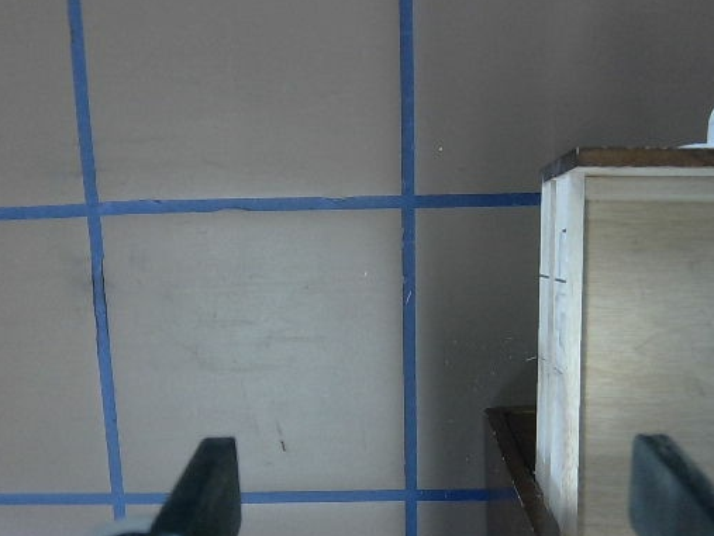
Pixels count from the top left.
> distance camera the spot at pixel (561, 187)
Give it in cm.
33.8 centimeters.
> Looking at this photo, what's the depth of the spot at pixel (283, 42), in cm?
47.9 centimeters.
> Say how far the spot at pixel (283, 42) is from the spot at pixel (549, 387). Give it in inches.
11.9 inches.
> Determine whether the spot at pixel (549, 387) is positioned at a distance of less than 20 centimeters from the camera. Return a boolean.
False
